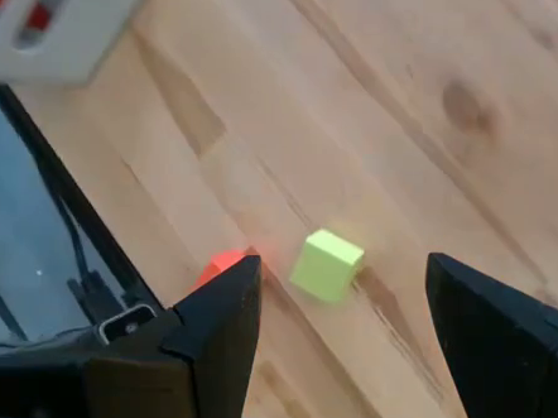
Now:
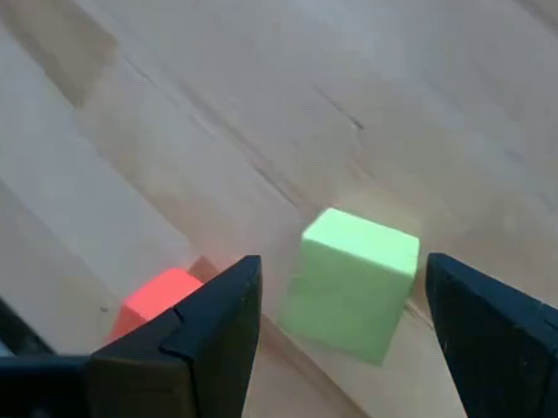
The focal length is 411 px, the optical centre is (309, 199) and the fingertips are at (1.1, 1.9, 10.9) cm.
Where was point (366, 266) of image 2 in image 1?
[336, 260]
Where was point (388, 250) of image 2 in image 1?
[347, 254]
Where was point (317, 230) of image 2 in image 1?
[314, 239]
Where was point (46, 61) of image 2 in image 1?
[185, 130]
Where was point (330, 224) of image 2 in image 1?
[321, 237]
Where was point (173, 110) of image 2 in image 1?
[250, 168]
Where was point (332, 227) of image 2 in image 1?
[322, 239]
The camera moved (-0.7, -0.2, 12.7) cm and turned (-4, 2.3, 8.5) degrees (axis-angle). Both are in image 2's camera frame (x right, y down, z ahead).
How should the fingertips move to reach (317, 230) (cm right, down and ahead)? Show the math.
Same point in image 1: (314, 239)
Lens distortion: small
Corrected for the turn = (314, 239) rotated by (4, -2.3, -8.5) degrees = (301, 210)
Parallax in y = 210 - 230 = -20 px
Pixels from centre = 210 - 199 = 11 px
Depth = (focal length · move down - pixels from centre · move ahead) / parallax = (411 · (-0.2) - 11 · 12.7) / (-20) = (-82.2 - 139.7) / (-20) = -221.9 / (-20) = 11.1 cm
Right of the camera = (x - centre x) · depth / focal length = (317 - 309) · 11.1 / 411 = 0.2 cm
Down from the camera = (y - centre y) · depth / focal length = (230 - 199) · 11.1 / 411 = 0.8 cm
From the fingertips = (right, down, depth) - fingertips = (0.2, 0.8, 11.1) - (1.1, 1.9, 10.9) = (-0.9, -1.1, 0.2) cm
Is that point where the fingertips would close? maybe
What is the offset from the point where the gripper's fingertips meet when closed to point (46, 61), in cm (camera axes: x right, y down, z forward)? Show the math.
Same point in image 1: (185, 130)
Lens distortion: small
Corrected for the turn = (185, 130) rotated by (4, -2.3, -8.5) degrees = (154, 120)
Parallax in x = 154 - 46 = 108 px
Pixels from centre = 154 - 309 = -155 px
Depth = (focal length · move right - pixels from centre · move ahead) / parallax = (411 · (-0.7) - (-155) · 12.7) / 108 = (-287.7 - (-1968.5)) / 108 = 1680.8 / 108 = 15.6 cm
Right of the camera = (x - centre x) · depth / focal length = (46 - 309) · 15.6 / 411 = -10.0 cm
Down from the camera = (y - centre y) · depth / focal length = (61 - 199) · 15.6 / 411 = -5.2 cm
From the fingertips = (right, down, depth) - fingertips = (-10.0, -5.2, 15.6) - (1.1, 1.9, 10.9) = (-11.1, -7.1, 4.7) cm
Is that point where the fingertips would close? no
